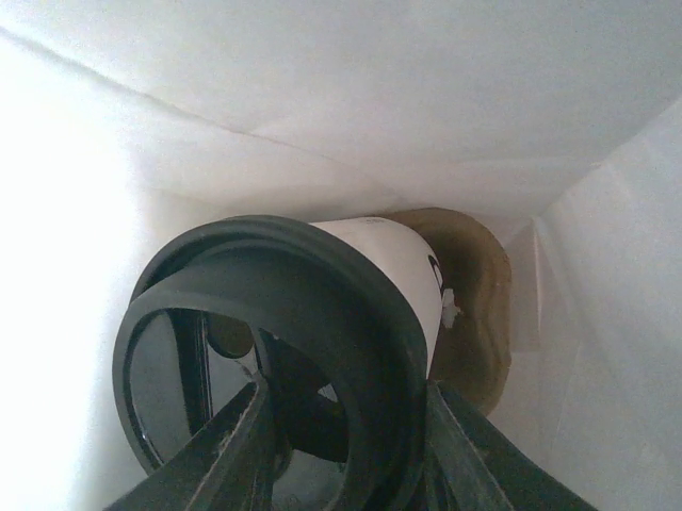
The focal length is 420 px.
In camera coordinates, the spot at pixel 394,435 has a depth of 9.4 cm.
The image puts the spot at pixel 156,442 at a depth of 11.4 cm.
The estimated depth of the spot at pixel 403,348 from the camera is 9.7 cm.
